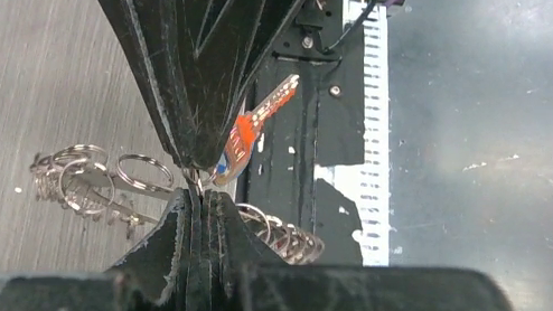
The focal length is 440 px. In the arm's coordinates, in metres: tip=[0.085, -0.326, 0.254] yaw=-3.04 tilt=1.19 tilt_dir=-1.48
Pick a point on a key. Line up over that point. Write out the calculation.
Key: at (247, 128)
Where the gripper would land: (196, 250)
Offset right in the image ~ 0.018 m
Offset up in the image ~ 0.027 m
Image right, in the arm's axes = (cos(yaw), sin(yaw)) = (cos(-3.04), sin(-3.04)) = (-0.995, -0.101)
Image up, in the arm's axes = (-sin(yaw), cos(yaw)) = (0.101, -0.995)
Move = offset right * image right + offset up * image up = 0.018 * (-0.995, -0.101) + 0.027 * (0.101, -0.995) = (-0.015, -0.029) m
Target = tip + move = (0.085, -0.326) + (-0.015, -0.029) = (0.070, -0.355) m
Distance to move = sqrt((-0.015)**2 + (-0.029)**2) = 0.033 m
Lined up before the move (within 0.02 m)? 0.033 >= 0.02, so no
